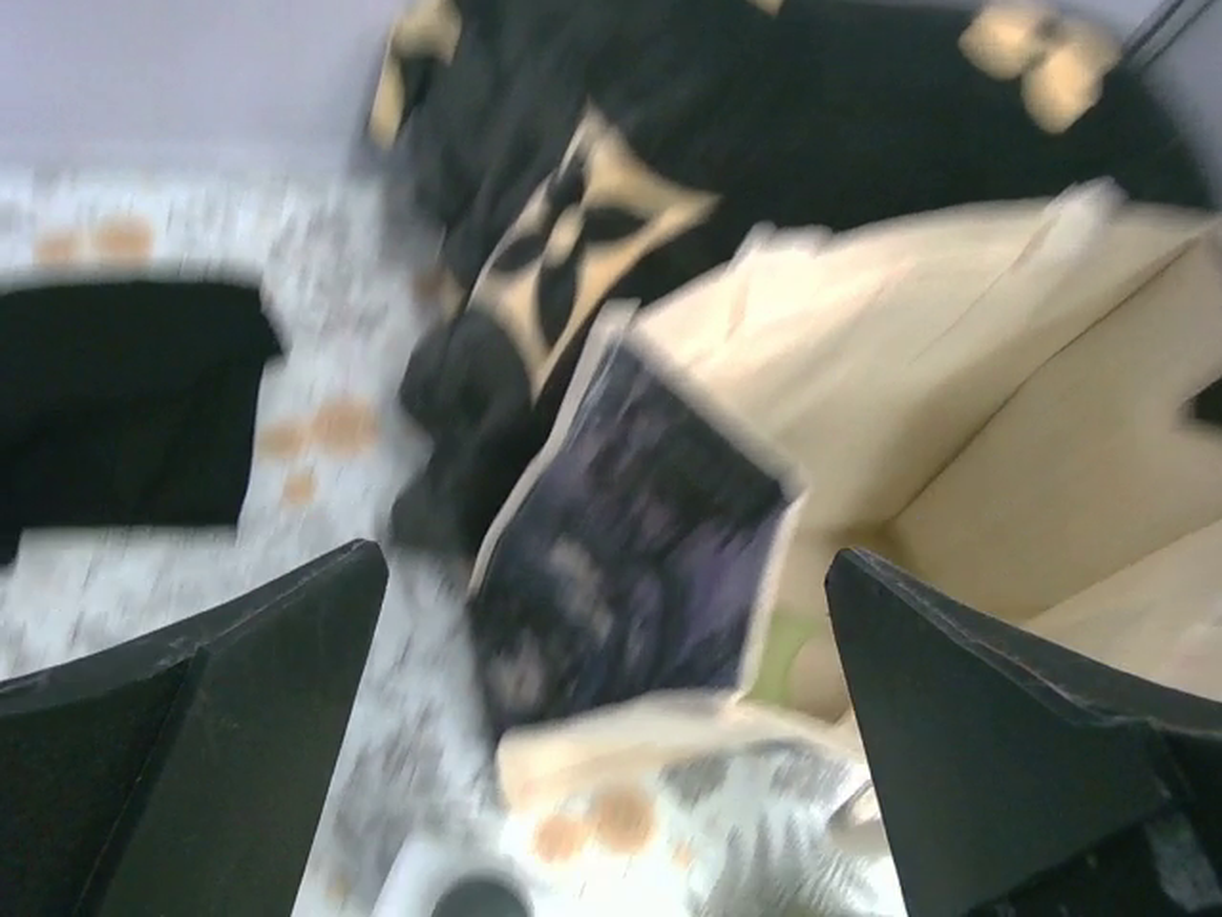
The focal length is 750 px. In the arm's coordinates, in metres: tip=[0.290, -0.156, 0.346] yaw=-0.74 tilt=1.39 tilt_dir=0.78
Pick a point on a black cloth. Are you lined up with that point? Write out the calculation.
Black cloth: pixel (128, 373)
Going straight down, the gripper lands at: (454, 773)
Gap right in the image ≈ -0.228 m
Gap up in the image ≈ 0.221 m
Image right, in the arm's axes = (cos(yaw), sin(yaw)) = (cos(-0.74), sin(-0.74)) = (0.738, -0.674)
Image up, in the arm's axes = (-sin(yaw), cos(yaw)) = (0.674, 0.738)
Move = gap right · image right + gap up · image up = -0.228 · (0.738, -0.674) + 0.221 · (0.674, 0.738) = (-0.019, 0.317) m
New position = tip + move = (0.290, -0.156) + (-0.019, 0.317) = (0.271, 0.161) m
Distance to move = √((-0.019)² + 0.317²) = 0.318 m
Lined up (within 0.02 m)? 0.318 ≥ 0.02, so no
